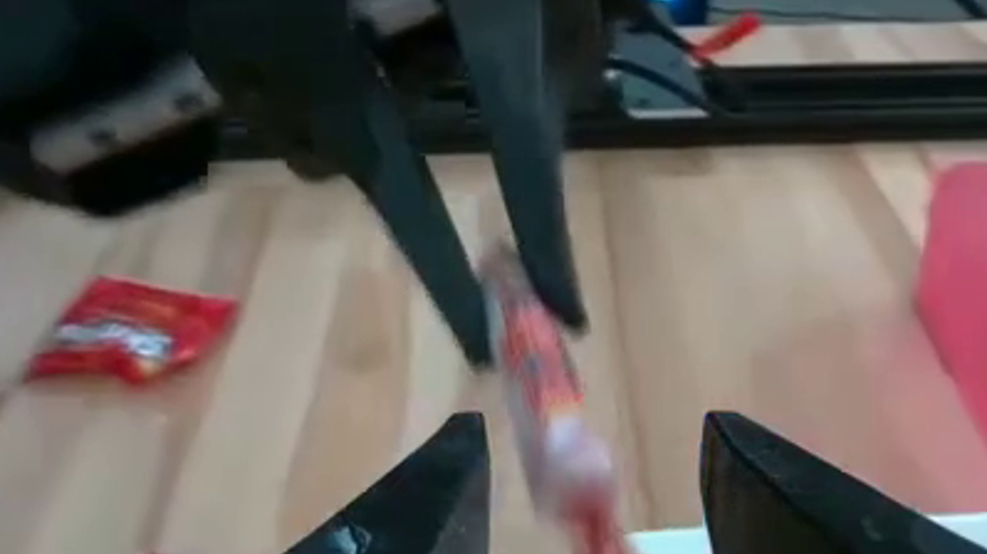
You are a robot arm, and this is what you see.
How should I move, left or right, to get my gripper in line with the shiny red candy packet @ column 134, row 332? left
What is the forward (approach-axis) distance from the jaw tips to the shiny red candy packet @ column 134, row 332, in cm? 25.2
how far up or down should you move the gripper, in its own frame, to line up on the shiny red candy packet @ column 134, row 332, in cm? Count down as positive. 8.2
